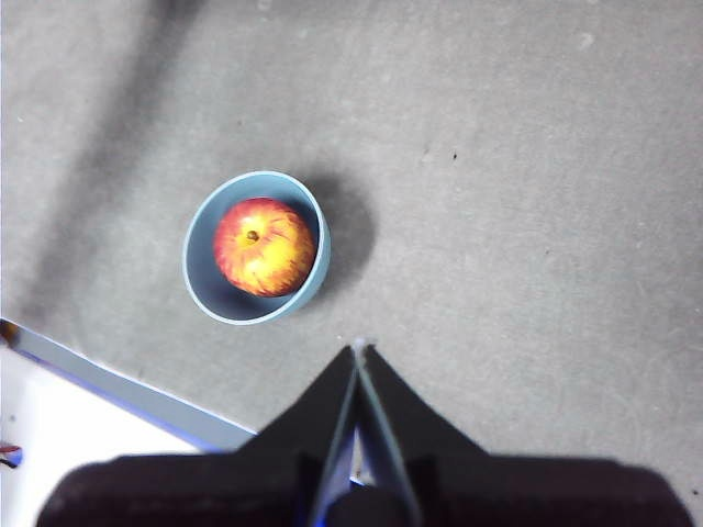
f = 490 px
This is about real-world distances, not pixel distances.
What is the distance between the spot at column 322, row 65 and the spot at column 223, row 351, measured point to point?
0.277 meters
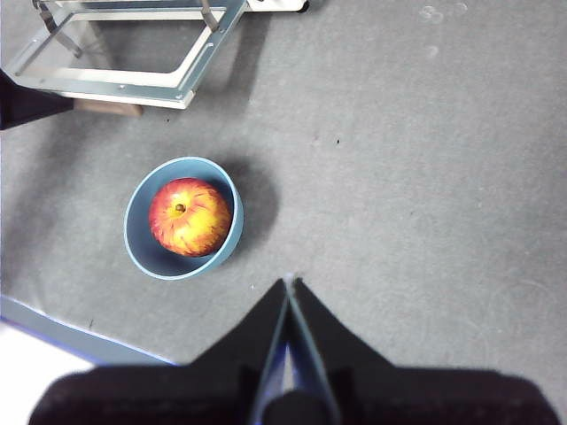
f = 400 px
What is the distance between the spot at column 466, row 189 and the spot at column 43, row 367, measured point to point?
0.481 meters
